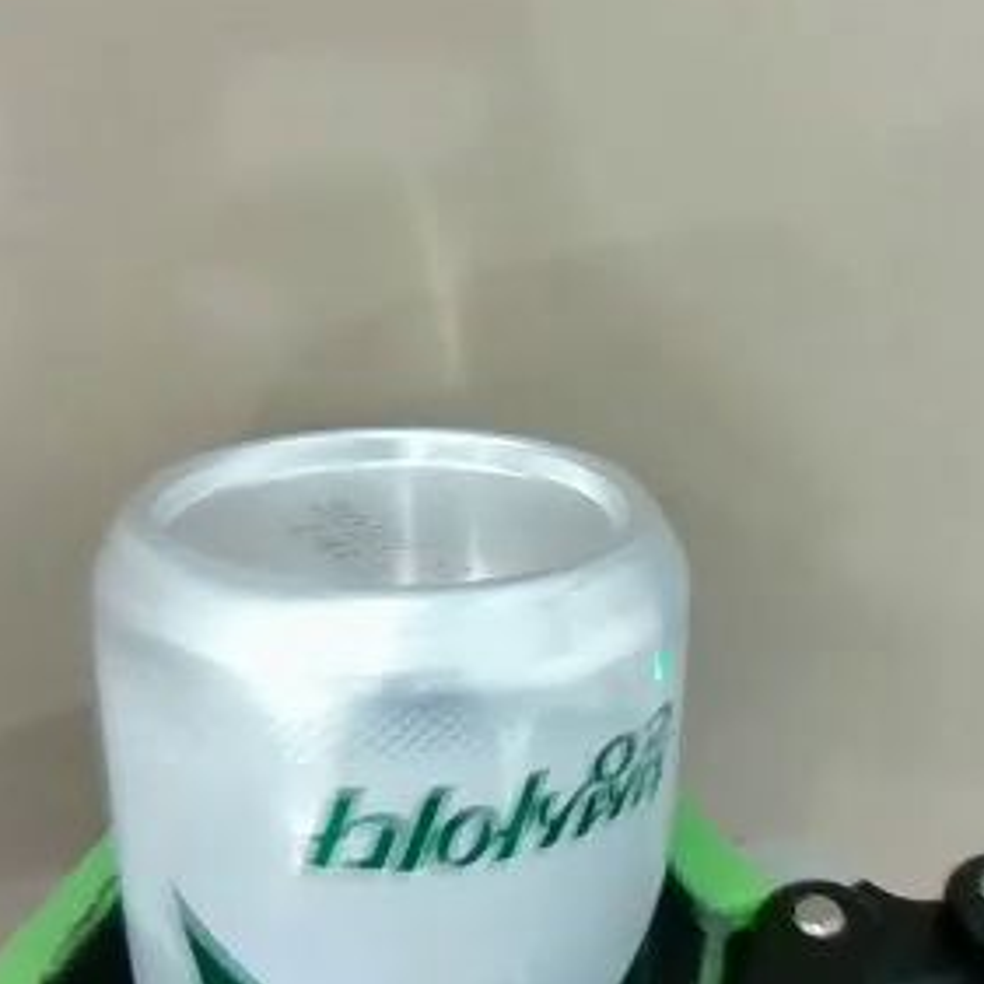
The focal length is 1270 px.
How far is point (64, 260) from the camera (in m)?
0.123
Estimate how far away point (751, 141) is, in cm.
12.9
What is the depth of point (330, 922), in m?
0.088
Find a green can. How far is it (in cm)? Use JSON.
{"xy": [393, 814], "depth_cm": 8.6}
